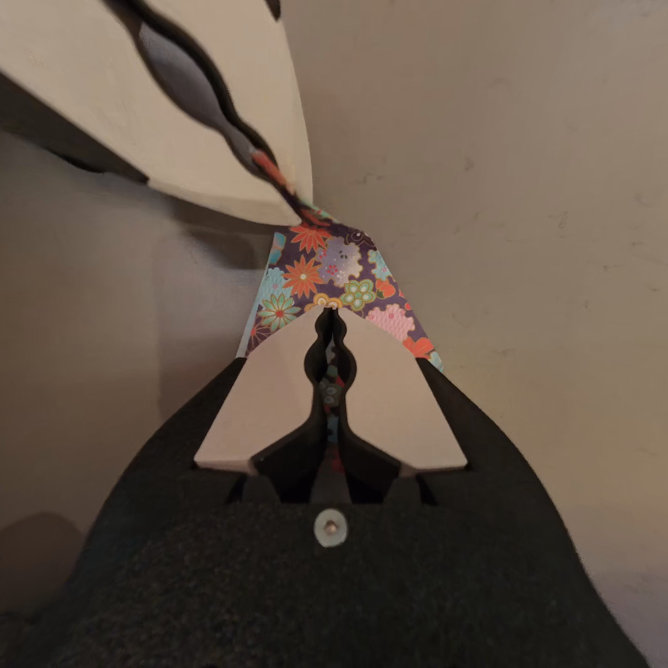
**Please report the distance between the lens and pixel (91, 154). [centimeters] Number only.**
7.6

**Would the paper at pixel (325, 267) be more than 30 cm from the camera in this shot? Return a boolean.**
False

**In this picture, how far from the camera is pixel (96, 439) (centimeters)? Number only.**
14.2

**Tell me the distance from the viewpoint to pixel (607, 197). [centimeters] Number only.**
14.8

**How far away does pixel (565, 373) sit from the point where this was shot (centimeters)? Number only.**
14.7

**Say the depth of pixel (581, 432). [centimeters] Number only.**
14.6

